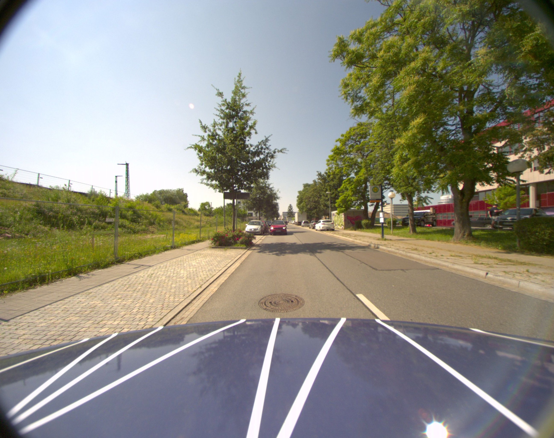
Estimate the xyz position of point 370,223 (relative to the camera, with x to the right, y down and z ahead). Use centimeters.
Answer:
(1059, 25, 2219)

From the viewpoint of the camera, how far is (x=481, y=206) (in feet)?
128

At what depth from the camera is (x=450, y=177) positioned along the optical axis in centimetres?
873

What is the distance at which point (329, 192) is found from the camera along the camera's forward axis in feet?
124

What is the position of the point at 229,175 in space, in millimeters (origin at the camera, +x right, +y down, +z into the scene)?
(-2852, -2648, 11409)

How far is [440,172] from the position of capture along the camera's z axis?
412 inches

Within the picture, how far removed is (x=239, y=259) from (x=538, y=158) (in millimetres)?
10314

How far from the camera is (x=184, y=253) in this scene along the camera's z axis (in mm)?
9726

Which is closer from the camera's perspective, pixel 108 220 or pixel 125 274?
pixel 125 274

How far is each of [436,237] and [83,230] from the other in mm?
24955

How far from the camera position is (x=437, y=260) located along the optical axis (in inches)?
257

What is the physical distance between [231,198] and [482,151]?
1318cm

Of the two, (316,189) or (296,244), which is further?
(316,189)

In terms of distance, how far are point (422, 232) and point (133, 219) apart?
93.7 ft

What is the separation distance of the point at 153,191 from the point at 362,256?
88.4m

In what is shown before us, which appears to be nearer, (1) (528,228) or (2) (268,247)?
(1) (528,228)

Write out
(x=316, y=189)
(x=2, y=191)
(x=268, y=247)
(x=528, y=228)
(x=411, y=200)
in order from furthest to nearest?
(x=316, y=189) > (x=2, y=191) > (x=411, y=200) > (x=268, y=247) > (x=528, y=228)

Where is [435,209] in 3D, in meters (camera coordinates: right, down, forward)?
(40.91, -3.14, 50.41)

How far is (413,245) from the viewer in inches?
412

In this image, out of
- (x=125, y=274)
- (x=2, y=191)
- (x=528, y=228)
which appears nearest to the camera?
(x=125, y=274)

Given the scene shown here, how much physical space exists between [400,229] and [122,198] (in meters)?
42.0

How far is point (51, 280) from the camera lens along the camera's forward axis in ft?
16.3

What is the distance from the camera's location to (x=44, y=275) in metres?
4.77
